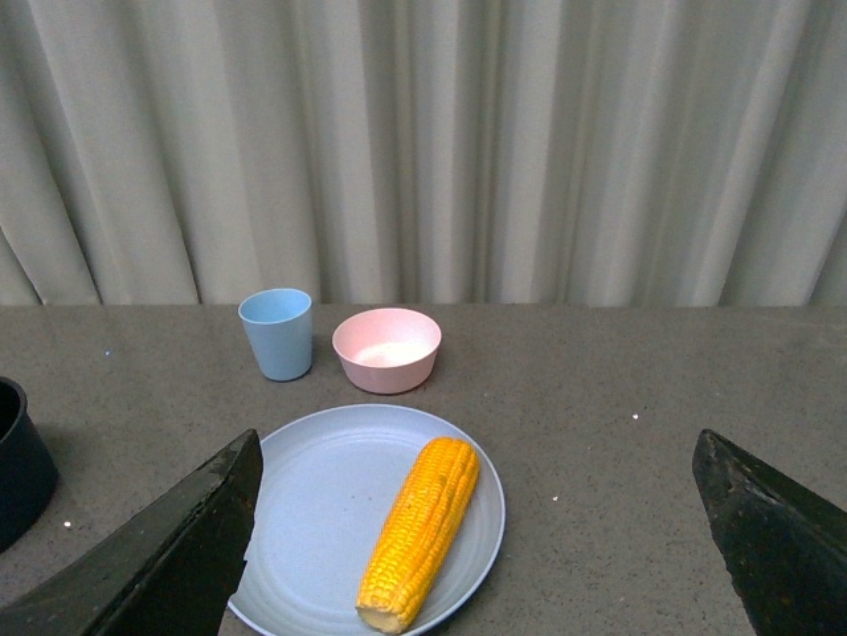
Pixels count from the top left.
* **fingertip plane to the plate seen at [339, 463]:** 26.7 centimetres
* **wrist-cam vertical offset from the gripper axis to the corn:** down by 22.8 centimetres
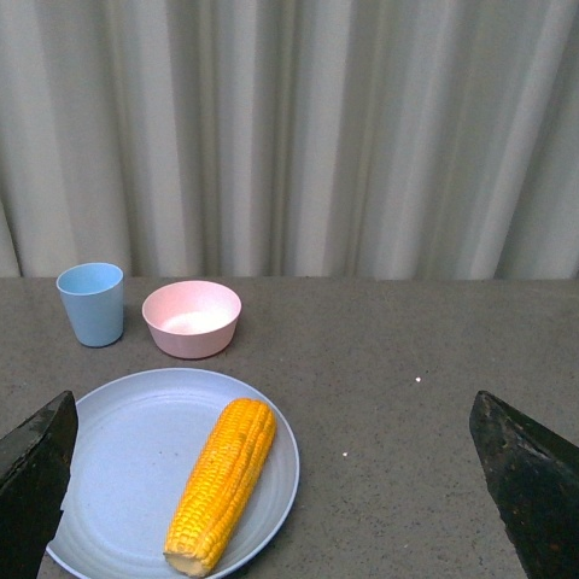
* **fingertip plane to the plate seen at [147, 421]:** 26.7 centimetres
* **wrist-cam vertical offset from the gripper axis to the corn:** down by 22.7 centimetres
